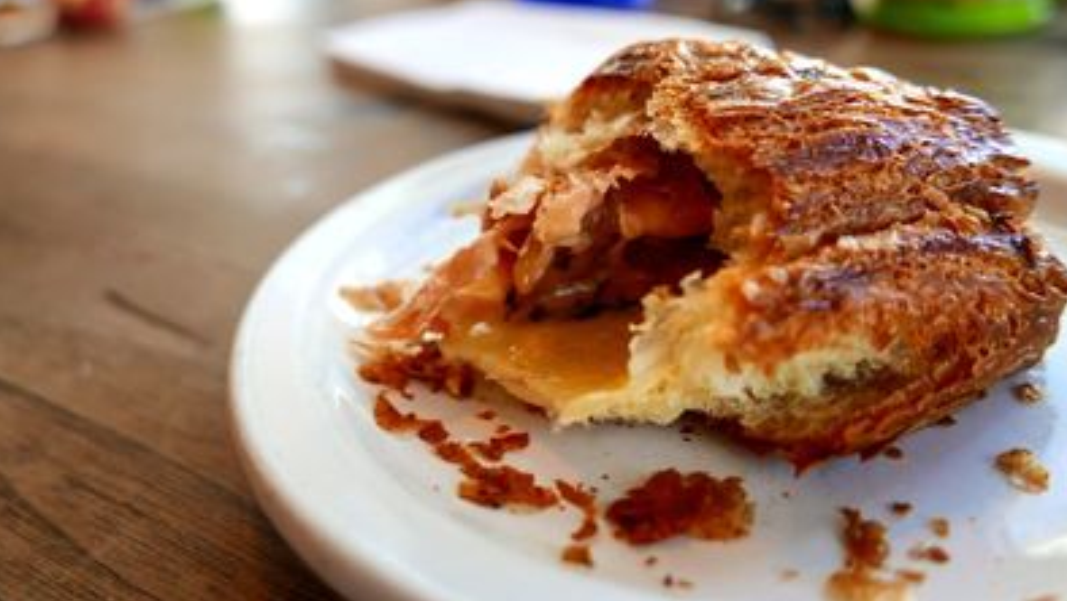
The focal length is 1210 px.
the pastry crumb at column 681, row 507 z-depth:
16.2 cm
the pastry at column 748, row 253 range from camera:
17.3 cm
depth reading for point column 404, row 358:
18.7 cm
